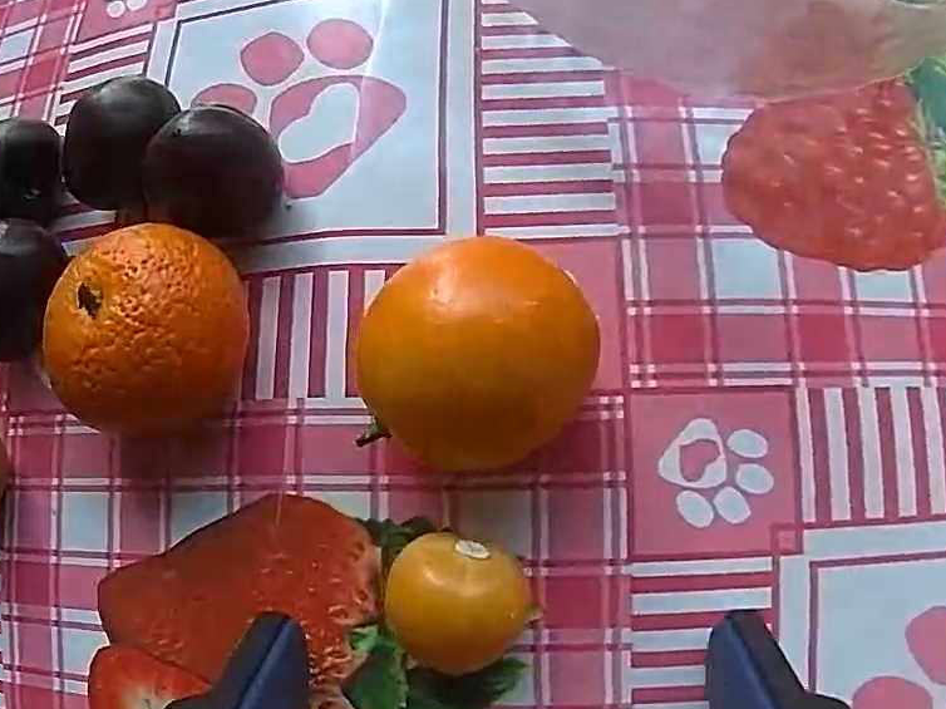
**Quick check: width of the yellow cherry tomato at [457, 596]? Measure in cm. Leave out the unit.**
2.2

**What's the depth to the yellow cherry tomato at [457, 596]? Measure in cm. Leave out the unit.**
11.0

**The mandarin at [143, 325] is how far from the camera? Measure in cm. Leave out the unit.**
11.0

